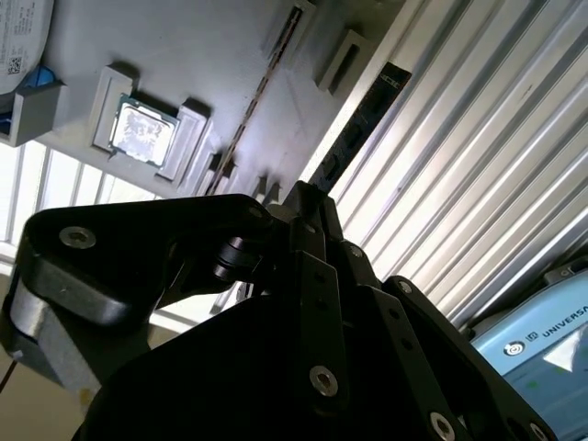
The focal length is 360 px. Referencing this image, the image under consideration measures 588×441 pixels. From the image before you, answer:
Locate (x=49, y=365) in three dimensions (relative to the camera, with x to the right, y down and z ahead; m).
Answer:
(-0.051, 0.031, 0.075)

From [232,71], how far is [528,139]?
0.678ft

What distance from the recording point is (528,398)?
34.7 centimetres

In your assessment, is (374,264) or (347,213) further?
(374,264)

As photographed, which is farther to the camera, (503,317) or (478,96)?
(503,317)

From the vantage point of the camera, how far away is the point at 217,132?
23.9cm

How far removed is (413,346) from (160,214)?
0.067m

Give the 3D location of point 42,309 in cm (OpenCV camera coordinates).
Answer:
(-4.8, 1.7, 6.9)

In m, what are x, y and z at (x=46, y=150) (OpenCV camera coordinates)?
(-0.171, -0.048, 0.250)

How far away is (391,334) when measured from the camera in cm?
8.0

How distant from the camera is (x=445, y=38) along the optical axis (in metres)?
0.219

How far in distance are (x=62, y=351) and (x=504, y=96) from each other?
271mm

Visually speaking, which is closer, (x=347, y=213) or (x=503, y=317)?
(x=347, y=213)

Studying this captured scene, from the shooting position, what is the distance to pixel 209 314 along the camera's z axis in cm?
33.4

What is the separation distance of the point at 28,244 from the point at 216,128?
18.3 cm

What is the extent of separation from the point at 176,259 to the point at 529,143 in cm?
26.3

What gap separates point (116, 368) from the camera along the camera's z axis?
0.063m

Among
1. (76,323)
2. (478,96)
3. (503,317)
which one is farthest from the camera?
(503,317)

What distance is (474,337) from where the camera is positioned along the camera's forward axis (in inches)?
12.65

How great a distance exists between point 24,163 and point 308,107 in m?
0.204

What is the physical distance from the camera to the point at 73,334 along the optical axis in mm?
65

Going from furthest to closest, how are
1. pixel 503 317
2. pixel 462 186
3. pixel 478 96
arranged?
pixel 503 317 > pixel 462 186 > pixel 478 96

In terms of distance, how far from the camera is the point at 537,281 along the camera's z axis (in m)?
0.319
